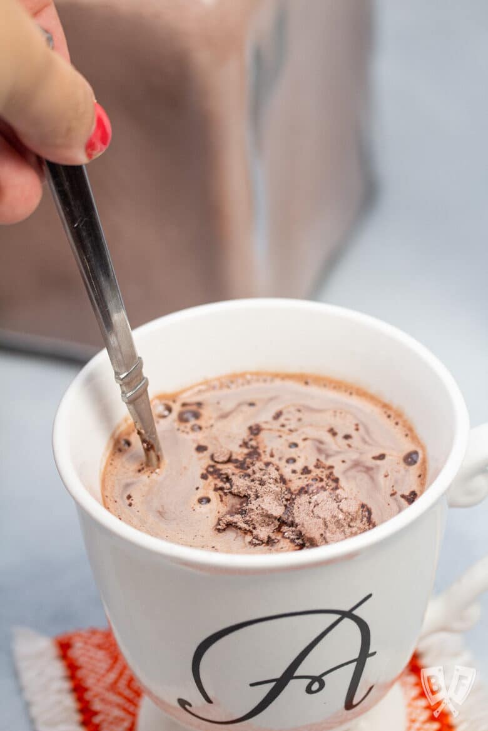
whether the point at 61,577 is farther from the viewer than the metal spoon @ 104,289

yep

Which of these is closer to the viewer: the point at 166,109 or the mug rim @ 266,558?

the mug rim @ 266,558

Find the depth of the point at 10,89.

258 mm

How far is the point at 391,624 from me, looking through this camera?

316 mm

